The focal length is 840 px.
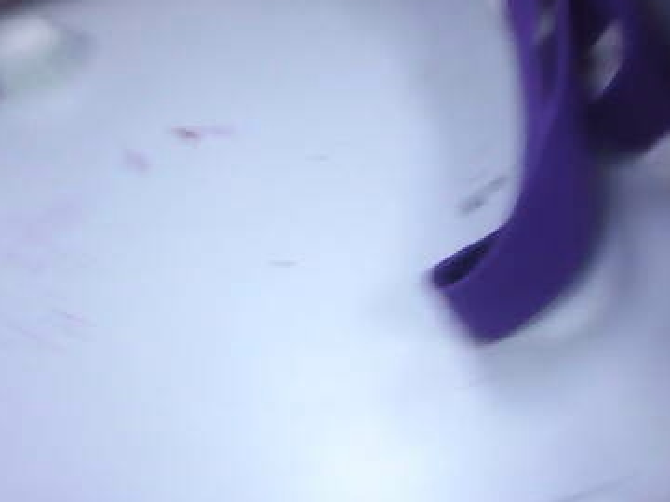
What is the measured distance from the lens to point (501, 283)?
0.751 feet

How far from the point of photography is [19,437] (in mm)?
275

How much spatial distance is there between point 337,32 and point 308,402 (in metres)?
0.208

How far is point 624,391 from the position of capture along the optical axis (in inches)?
8.99

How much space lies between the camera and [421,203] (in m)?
0.302

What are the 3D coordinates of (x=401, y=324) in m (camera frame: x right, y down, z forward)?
(0.021, 0.023, 0.266)

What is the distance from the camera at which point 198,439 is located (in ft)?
0.839

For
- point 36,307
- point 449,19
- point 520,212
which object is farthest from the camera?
point 449,19

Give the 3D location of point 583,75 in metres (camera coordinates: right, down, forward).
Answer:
(0.079, -0.056, 0.267)

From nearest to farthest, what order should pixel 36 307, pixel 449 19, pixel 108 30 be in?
pixel 36 307, pixel 449 19, pixel 108 30

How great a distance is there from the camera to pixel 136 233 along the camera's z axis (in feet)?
1.083

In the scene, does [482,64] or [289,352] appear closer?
[289,352]

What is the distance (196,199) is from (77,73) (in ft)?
0.456

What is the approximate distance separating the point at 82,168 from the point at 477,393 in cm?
21.3

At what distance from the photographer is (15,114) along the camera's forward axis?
417 mm

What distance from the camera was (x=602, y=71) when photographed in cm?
27.0

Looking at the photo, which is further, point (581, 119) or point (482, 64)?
point (482, 64)

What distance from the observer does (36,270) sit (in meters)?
0.330

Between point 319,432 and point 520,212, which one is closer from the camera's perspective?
point 520,212

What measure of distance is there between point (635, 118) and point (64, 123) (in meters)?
0.260

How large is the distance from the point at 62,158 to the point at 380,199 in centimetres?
15.7

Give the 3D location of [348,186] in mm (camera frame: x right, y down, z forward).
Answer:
(5, -24, 318)

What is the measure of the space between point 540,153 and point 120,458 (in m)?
0.153
